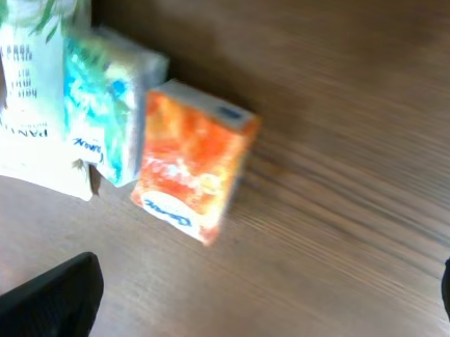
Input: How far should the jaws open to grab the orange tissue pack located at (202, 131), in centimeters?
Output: 4.8 centimeters
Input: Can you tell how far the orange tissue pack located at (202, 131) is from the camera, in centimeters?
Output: 15.5 centimeters
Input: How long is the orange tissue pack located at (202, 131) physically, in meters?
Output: 0.072 meters
